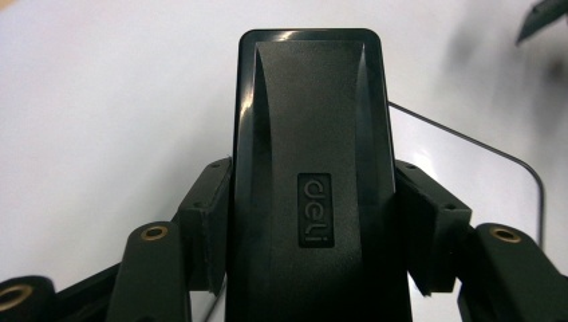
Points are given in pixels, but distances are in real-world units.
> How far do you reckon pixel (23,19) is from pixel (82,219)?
7.0 inches.
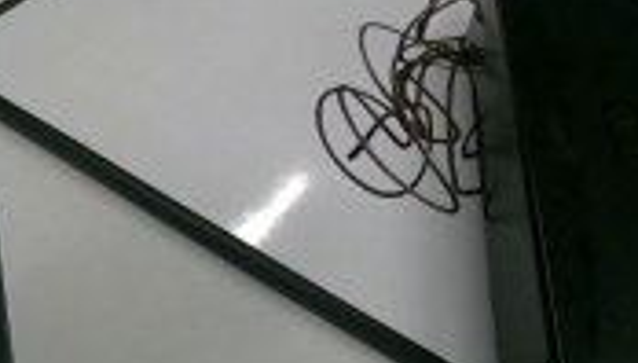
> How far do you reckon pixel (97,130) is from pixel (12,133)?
0.8 inches.
